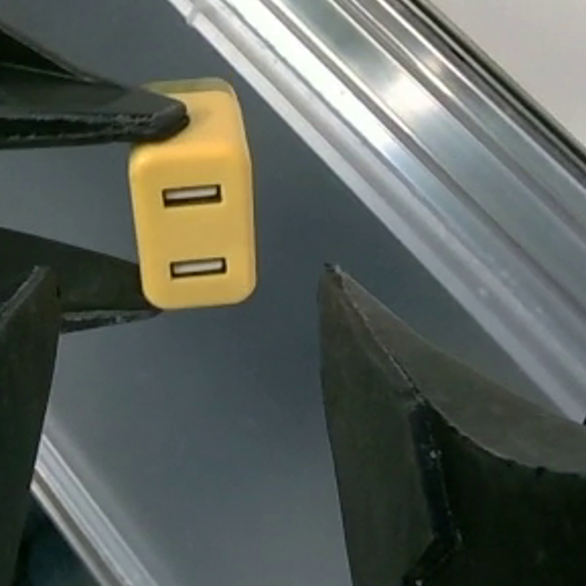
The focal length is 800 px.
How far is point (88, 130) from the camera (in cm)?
16.2
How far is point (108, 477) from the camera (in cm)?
66.5
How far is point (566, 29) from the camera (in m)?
0.336
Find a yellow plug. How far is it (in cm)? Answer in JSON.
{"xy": [189, 181], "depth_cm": 16.6}
